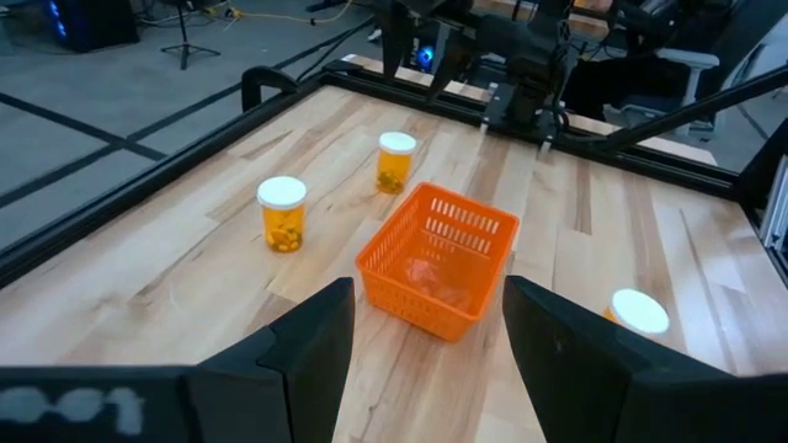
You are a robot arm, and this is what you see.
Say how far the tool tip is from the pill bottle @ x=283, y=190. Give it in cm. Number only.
30.0

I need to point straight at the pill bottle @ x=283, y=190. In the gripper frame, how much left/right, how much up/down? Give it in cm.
11.9 left and 4.3 down

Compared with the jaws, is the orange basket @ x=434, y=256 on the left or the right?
right

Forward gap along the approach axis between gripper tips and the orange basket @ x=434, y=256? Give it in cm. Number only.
29.7

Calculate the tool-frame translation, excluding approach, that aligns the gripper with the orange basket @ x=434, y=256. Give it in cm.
2.9 right and 12.4 down

